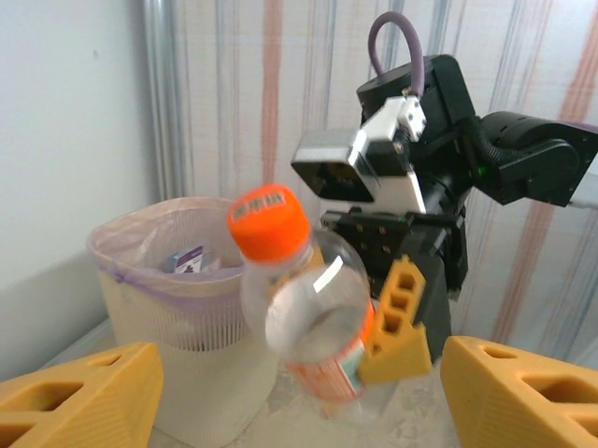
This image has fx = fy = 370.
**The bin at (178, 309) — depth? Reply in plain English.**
Relative to the camera, the bin at (178, 309) sits at a depth of 40.5cm.

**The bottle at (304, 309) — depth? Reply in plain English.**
Relative to the camera, the bottle at (304, 309) sits at a depth of 15.5cm.

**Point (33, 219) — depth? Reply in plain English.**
Relative to the camera, point (33, 219) sits at a depth of 65.5cm.

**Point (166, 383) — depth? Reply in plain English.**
Relative to the camera, point (166, 383) sits at a depth of 47.1cm.

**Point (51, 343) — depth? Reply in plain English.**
Relative to the camera, point (51, 343) sits at a depth of 73.9cm.

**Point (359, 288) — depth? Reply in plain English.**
Relative to the camera, point (359, 288) sits at a depth of 17.1cm.

